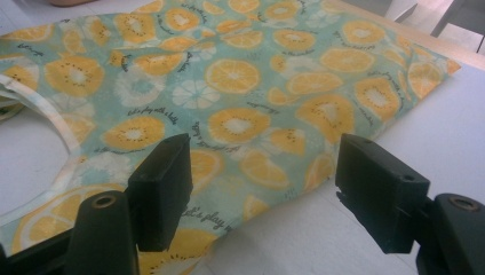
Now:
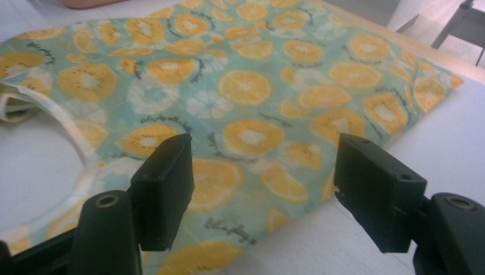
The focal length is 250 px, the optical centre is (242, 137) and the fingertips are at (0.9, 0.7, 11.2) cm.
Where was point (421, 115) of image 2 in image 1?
[416, 101]
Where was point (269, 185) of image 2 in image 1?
[248, 171]
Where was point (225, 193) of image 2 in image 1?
[202, 180]
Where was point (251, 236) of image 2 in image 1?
[226, 223]
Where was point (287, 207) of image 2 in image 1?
[266, 194]
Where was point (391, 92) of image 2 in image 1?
[384, 76]
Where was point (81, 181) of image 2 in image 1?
[60, 177]
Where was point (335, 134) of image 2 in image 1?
[321, 120]
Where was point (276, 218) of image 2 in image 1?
[253, 204]
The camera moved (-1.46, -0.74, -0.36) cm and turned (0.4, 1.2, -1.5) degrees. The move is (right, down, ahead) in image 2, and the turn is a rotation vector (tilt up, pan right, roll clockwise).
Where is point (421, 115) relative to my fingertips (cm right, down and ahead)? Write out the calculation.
Match in image 1: (416, 101)
Lens distortion: small
Corrected for the turn = (416, 101) rotated by (-0.4, -1.2, 1.5) degrees = (409, 108)
Parallax in x = 409 - 421 = -12 px
Pixels from centre = 409 - 242 = 167 px
Depth = (focal length × move right - pixels from centre × move ahead) / parallax = (250 × (-1.46) - 167 × (-0.36)) / (-12) = (-365 - (-60.12)) / (-12) = -304.88 / (-12) = 25.4 cm
Right of the camera ≈ 18.5 cm
Down from the camera ≈ -2.3 cm
From the fingertips = (right, down, depth) - fingertips = (18.5, -2.3, 25.4) - (0.9, 0.7, 11.2) = (17.6, -3.0, 14.2) cm
Between the fingers? no
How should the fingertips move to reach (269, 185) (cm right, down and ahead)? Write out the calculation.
Match in image 1: (248, 171)
Lens distortion: small
Corrected for the turn = (248, 171) rotated by (-0.4, -1.2, 1.5) degrees = (242, 173)
Parallax in x = 242 - 269 = -27 px
Pixels from centre = 242 - 242 = 0 px
Depth = (focal length × move right - pixels from centre × move ahead) / parallax = (250 × (-1.46) - 0 × (-0.36)) / (-27) = (-365 - 0) / (-27) = -365 / (-27) = 13.5 cm
Right of the camera = (x - centre x) × depth / focal length = (269 - 242) × 13.5 / 250 = 1.5 cm
Down from the camera = (y - centre y) × depth / focal length = (185 - 137) × 13.5 / 250 = 2.6 cm
From the fingertips = (right, down, depth) - fingertips = (1.5, 2.6, 13.5) - (0.9, 0.7, 11.2) = (0.6, 1.9, 2.3) cm
Between the fingers? no
